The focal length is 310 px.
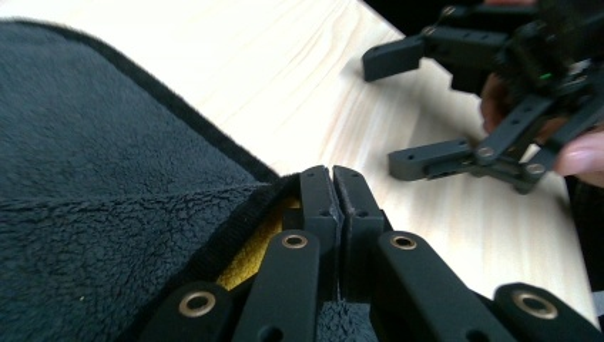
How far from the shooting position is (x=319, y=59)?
0.705 feet

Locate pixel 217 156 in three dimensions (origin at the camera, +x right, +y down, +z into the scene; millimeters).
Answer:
(-38, -7, 138)

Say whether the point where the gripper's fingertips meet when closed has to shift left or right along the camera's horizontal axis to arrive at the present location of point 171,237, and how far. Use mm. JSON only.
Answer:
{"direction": "left", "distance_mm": 50}

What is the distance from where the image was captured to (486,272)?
0.602 feet

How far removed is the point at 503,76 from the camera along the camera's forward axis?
183 mm

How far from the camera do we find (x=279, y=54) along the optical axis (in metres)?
0.197

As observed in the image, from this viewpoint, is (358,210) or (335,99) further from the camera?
(335,99)

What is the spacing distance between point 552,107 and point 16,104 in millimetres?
238

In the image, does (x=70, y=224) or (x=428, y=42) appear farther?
(x=428, y=42)

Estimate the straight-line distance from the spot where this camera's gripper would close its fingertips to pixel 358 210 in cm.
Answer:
3.2

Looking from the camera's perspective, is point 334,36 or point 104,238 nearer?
point 104,238

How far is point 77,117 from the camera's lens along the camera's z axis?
0.117 m

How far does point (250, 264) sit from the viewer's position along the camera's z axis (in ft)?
0.326

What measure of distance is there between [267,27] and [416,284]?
7.60 inches

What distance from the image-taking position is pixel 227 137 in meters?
0.142

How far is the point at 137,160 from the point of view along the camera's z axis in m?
0.121

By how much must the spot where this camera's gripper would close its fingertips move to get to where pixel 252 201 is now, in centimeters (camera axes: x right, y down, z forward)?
(-2.9, 0.4, 0.6)

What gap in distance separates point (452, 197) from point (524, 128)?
6.4 cm

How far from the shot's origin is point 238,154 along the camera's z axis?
14.1 cm

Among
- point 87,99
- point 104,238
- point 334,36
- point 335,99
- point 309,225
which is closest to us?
point 309,225

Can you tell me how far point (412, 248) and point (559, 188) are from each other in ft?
0.979

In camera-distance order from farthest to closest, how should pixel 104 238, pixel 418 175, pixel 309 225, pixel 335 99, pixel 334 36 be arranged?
pixel 334 36 → pixel 335 99 → pixel 418 175 → pixel 104 238 → pixel 309 225

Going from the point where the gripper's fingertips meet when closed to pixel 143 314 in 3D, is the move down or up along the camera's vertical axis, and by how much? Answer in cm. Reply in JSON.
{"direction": "down", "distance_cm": 3.1}

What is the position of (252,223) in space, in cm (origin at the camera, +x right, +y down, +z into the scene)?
(-1.8, 1.8, 11.0)

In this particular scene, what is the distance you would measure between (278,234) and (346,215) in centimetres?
1.9

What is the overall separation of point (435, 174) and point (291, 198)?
0.087 meters

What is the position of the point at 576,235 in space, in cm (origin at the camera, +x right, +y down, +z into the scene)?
(22.5, 5.3, 25.2)
